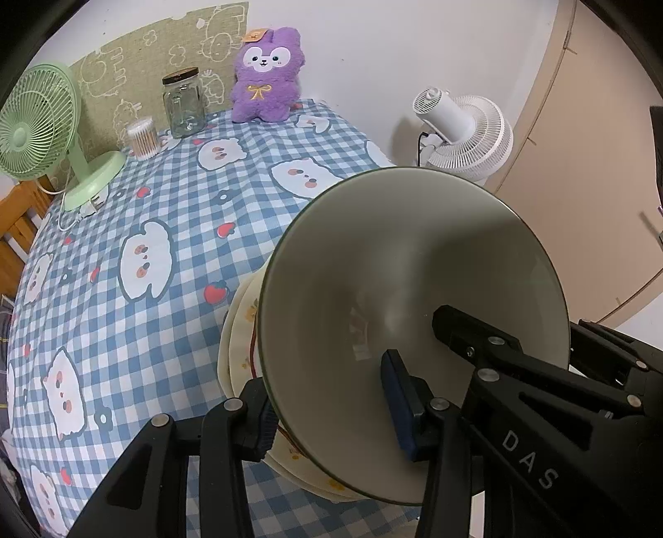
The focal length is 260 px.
> distance camera pixel (490, 186)
In cm, please.
97.9 centimeters, roughly.
> Tell me the distance between the camera and pixel (310, 443). In cm, please.
That's 6.3 centimeters.
> Less than 4.7 centimeters from the camera: is that where pixel (366, 473) is?
No.
